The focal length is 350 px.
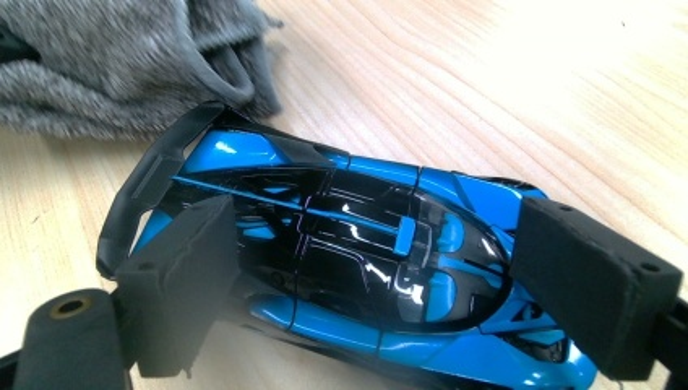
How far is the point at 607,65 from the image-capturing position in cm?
17.2

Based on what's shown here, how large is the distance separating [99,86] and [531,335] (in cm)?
17.2

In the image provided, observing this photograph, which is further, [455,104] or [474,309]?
[455,104]

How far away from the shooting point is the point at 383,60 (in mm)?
184

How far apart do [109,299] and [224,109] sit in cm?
8.5

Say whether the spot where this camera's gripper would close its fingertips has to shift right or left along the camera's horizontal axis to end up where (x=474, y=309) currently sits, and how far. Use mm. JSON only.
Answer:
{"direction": "right", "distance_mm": 27}

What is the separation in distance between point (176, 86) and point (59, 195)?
0.074 m

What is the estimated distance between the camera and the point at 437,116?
0.163 metres

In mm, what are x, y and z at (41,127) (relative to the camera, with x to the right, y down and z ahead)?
(-125, -28, 144)

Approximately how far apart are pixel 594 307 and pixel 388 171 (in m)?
0.069

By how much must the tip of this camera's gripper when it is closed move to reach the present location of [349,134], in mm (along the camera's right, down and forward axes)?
(-6, -34, 48)

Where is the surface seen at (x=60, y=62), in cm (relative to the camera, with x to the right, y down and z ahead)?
(-10.7, -5.0, 13.2)

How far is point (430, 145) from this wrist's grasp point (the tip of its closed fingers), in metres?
0.058

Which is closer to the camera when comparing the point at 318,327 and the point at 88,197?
the point at 318,327

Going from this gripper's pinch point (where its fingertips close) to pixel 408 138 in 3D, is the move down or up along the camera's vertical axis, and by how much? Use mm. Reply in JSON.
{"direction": "up", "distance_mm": 31}

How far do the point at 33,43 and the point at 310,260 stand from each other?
0.133m

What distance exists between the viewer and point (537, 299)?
79 mm

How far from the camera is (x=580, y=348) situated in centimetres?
6.7

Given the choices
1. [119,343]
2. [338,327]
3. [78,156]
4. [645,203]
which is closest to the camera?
[119,343]

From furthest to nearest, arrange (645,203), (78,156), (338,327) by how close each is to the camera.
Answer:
(78,156)
(645,203)
(338,327)

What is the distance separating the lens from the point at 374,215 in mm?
100

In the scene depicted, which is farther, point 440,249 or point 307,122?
point 307,122

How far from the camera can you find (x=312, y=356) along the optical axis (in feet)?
0.371

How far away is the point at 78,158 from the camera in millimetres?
163

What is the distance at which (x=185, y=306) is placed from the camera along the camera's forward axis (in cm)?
6.5

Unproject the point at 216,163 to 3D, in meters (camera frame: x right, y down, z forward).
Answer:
(-0.044, -0.011, 0.122)
